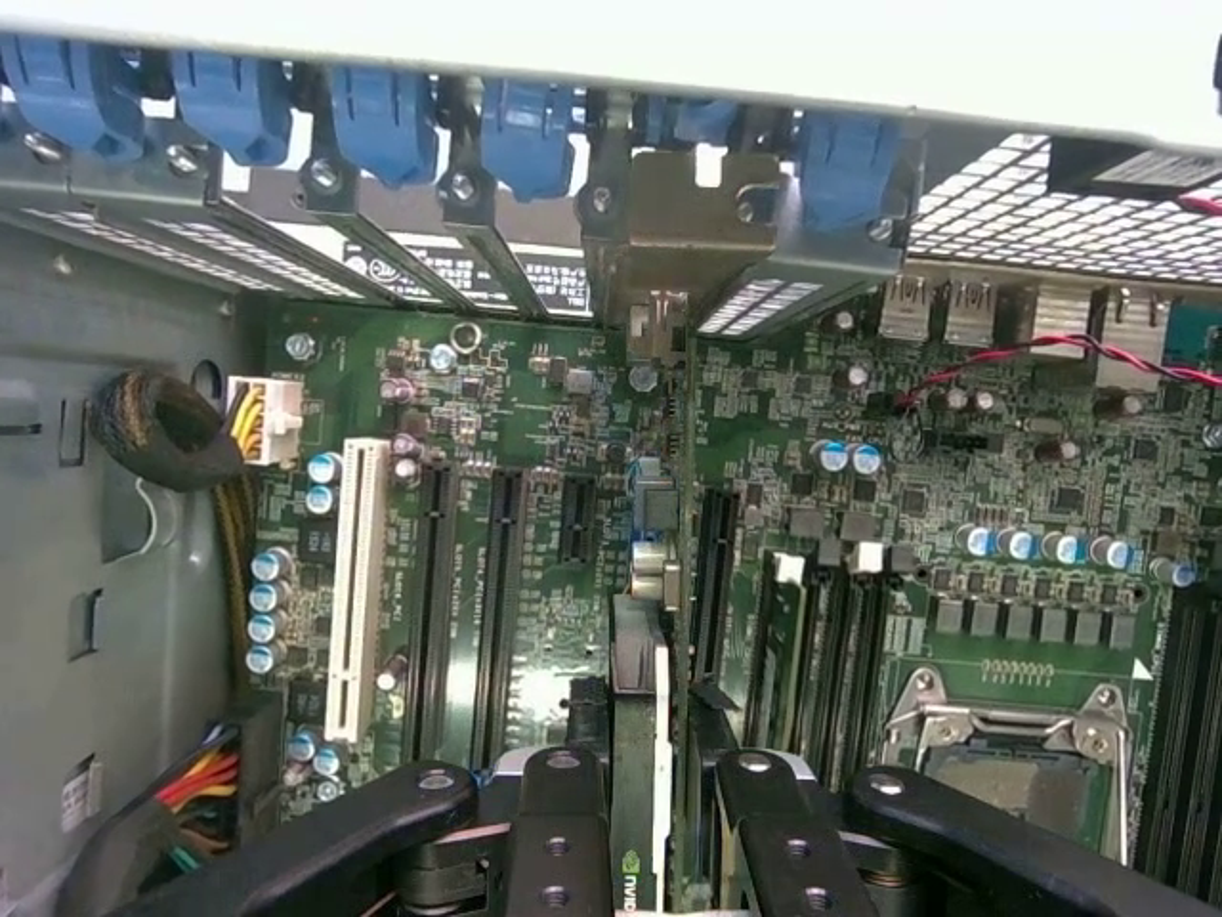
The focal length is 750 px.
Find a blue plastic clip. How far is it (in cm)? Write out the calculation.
Pixel: (380, 107)
Edges: (335, 130), (432, 118)
Size in the image = √((432 − 335)² + (130 − 118)²) = 98 px
Physical size ≈ 1.2 cm
Distance from the camera = focal length × physical size ÷ size in the image = 750 × 1.2 ÷ 98 = 9.2 cm
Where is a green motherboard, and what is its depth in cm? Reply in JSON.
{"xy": [518, 384], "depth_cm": 21.8}
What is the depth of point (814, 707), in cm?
22.4
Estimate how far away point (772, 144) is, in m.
0.103
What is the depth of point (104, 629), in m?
0.168
